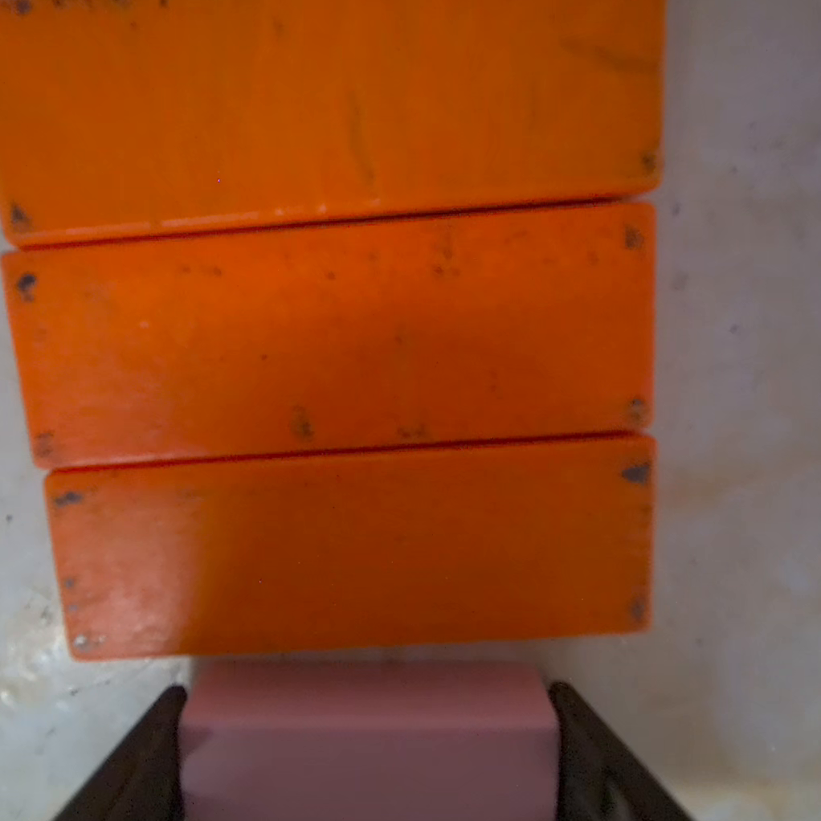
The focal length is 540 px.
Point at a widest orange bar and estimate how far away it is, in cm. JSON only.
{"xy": [406, 81], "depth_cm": 7.0}
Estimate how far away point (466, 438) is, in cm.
7.8
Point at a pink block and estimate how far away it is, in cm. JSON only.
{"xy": [363, 774], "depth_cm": 8.4}
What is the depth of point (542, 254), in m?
0.074
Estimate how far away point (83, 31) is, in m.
0.070
